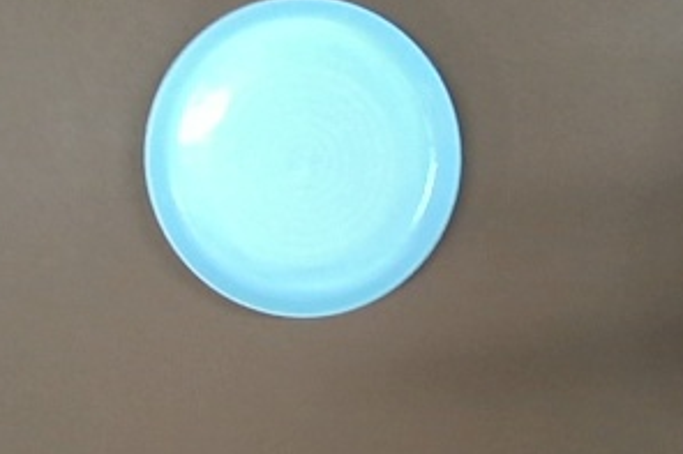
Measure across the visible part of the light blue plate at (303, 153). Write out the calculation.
Physical size: about 18.8 cm
Edge pixels: (144, 156), (462, 156)
Size in pixels = 462 - 144 = 318 px
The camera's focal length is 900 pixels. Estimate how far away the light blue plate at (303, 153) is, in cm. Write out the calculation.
Depth = focal length * physical size / size in pixels = 900 * 18.8 / 318 = 53.2 cm
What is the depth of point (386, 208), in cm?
54.3
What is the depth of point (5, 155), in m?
0.545
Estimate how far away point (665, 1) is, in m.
0.522
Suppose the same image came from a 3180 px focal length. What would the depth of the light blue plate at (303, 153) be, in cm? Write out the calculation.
Depth = focal length * physical size / size in pixels = 3180 * 18.8 / 318 = 188.0 cm
